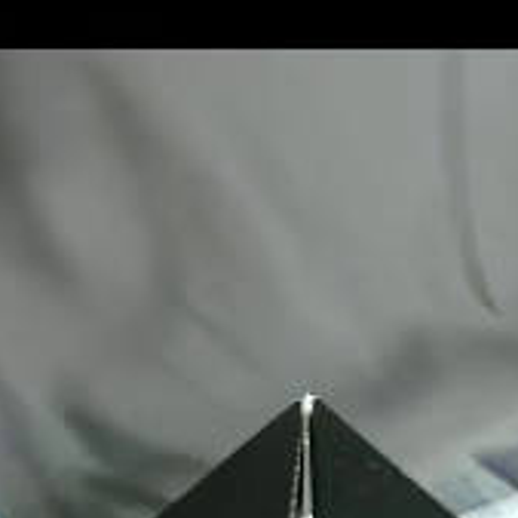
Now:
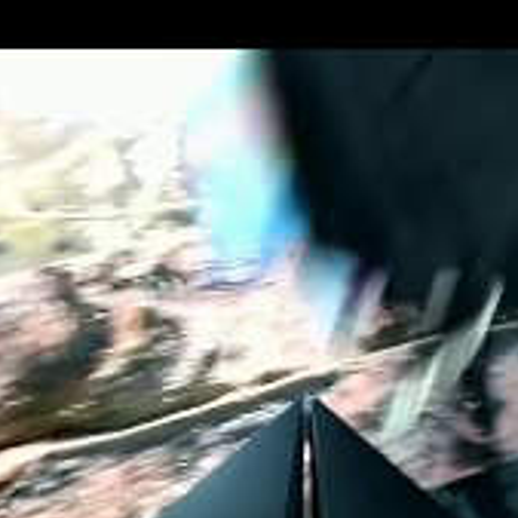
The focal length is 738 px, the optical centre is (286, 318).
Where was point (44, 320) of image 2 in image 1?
out of view
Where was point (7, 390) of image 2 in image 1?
out of view
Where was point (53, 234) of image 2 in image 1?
out of view
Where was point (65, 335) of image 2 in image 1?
out of view
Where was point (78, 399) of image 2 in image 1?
out of view
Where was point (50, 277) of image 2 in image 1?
out of view
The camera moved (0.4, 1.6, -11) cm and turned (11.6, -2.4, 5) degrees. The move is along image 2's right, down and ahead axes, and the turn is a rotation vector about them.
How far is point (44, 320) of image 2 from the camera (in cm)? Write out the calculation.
Same point in image 1: out of view, so can't triangulate
Estimated depth ≈ 33.0 cm
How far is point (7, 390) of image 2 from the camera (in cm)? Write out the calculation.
Same point in image 1: out of view, so can't triangulate
Estimated depth ≈ 32.4 cm
